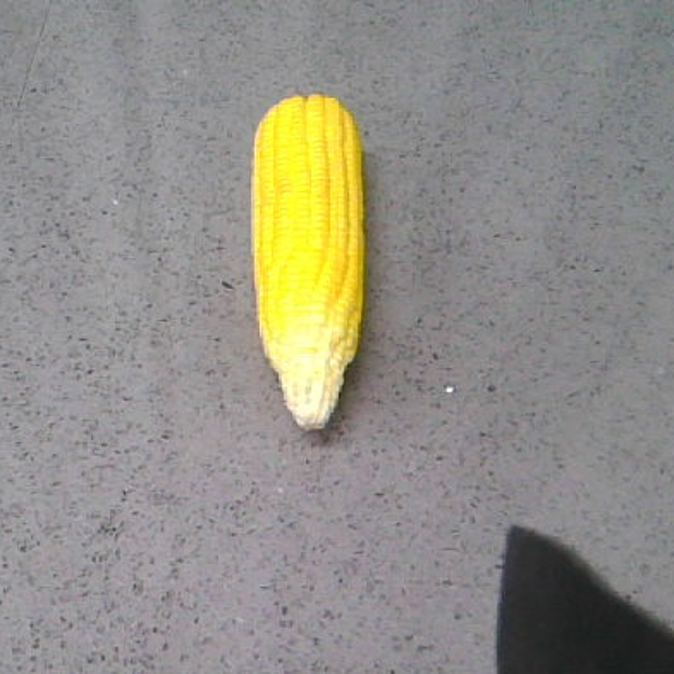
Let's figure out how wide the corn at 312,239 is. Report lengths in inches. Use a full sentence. The physical width of the corn at 312,239 comes out to 1.8 inches.
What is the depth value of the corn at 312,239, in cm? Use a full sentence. The corn at 312,239 has a depth from the camera of 34.5 centimetres.
